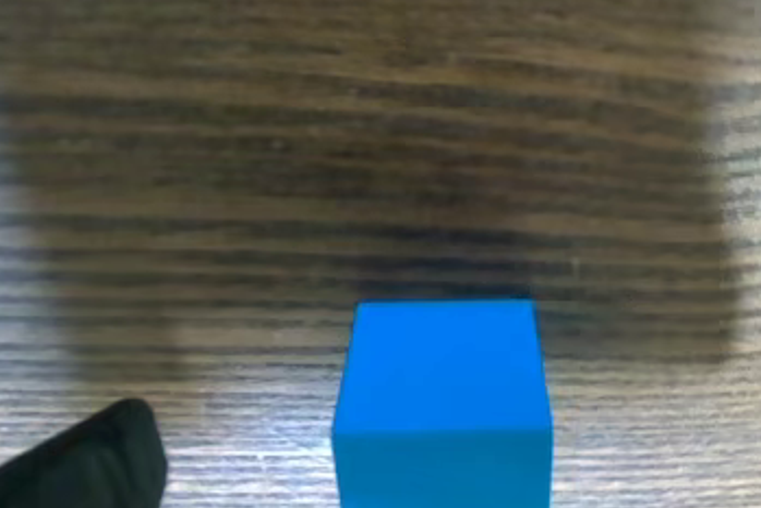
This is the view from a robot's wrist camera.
Operator: how far to strafe and how far to raise or lower to aim at the blue cube @ (443,415)
I need it in centimetres. Answer in a sentence.
Robot: The end effector points straight at the blue cube @ (443,415) after shifting 0.3 cm to the left and 1.5 cm up.
